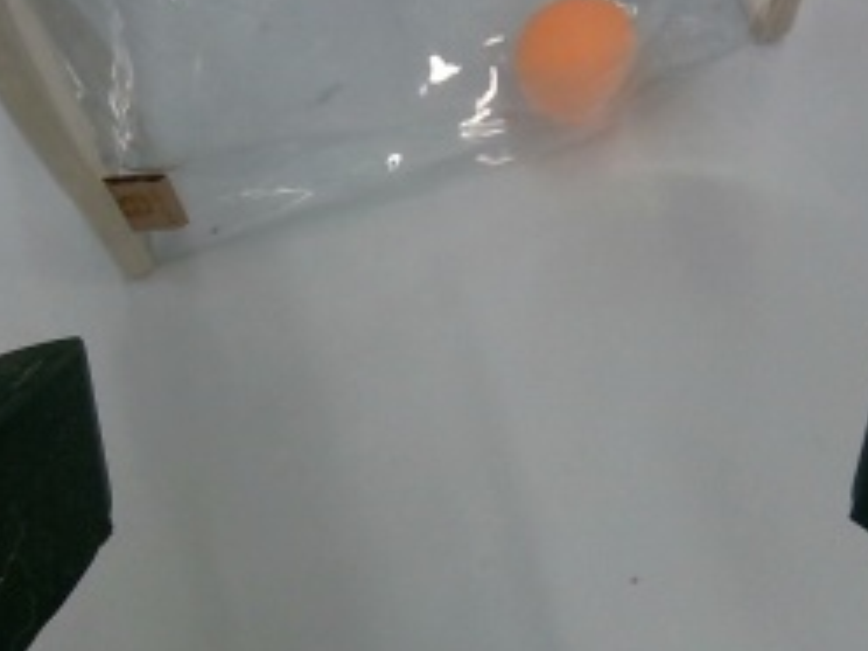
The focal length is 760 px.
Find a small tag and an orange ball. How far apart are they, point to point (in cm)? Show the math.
Small tag: pixel (145, 197), depth ≈ 22.5 cm
Orange ball: pixel (579, 40), depth ≈ 26.5 cm
Gap across the image ≈ 15.1 cm
Depth gap = 26.5 − 22.5 = 4.0 cm
Straight-line distance = √(gap across the image² + depth gap²) = √(15.1² + 4.0²) = 15.6 cm
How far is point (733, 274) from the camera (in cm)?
26.4
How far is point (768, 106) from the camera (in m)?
0.27
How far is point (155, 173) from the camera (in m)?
0.21
